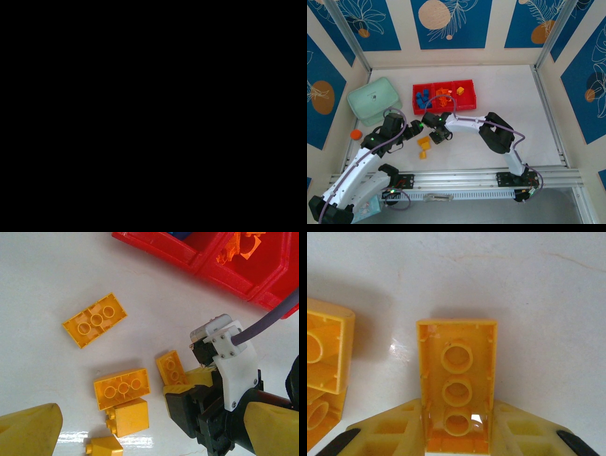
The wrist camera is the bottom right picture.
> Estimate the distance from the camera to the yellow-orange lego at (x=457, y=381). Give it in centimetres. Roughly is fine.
8 cm
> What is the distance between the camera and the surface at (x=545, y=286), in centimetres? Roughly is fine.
8 cm
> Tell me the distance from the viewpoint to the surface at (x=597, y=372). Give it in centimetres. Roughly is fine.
8 cm
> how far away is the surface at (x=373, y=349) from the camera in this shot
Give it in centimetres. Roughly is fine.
9 cm
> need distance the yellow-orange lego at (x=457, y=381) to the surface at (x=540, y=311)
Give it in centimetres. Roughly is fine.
5 cm
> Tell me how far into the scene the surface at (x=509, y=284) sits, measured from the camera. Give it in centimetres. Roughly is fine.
8 cm
